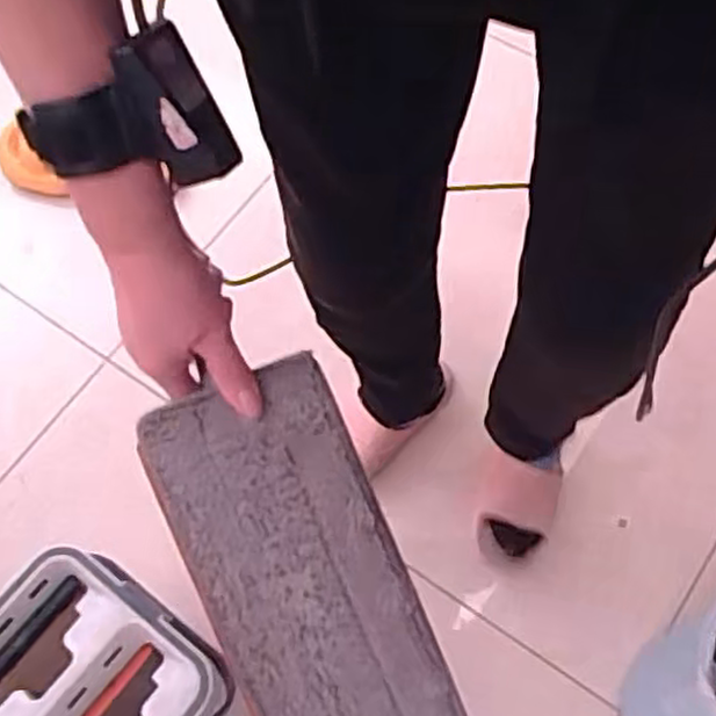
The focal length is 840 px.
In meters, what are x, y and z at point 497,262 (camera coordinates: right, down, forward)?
(0.182, -0.122, 1.115)

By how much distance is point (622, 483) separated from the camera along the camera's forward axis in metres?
1.13

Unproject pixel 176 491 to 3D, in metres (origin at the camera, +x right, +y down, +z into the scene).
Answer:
(-0.103, 0.077, 0.469)

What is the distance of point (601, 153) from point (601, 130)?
0.103 feet

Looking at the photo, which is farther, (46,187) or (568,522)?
(46,187)

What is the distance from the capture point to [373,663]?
1.583ft

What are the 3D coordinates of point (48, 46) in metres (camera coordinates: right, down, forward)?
(-0.143, -0.142, 0.391)

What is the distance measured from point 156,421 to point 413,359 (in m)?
0.52

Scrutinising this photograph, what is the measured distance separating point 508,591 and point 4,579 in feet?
2.26

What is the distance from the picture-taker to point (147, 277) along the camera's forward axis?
448 millimetres

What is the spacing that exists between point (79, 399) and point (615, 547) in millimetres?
791

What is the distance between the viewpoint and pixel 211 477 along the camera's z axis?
47.4cm

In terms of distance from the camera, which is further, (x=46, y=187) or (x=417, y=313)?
(x=46, y=187)

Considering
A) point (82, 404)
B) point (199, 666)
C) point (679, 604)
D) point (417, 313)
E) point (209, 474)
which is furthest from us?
point (82, 404)

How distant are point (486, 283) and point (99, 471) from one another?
64.6cm

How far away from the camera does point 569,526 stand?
44.38 inches

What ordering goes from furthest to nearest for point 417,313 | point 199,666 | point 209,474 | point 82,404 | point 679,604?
point 82,404
point 679,604
point 417,313
point 199,666
point 209,474

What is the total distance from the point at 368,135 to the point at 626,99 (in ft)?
0.63

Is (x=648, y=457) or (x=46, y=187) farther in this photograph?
(x=46, y=187)

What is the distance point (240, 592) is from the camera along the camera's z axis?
0.47 meters

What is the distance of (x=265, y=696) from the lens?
0.47 meters

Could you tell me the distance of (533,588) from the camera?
3.639 ft

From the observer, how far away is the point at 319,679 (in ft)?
1.56
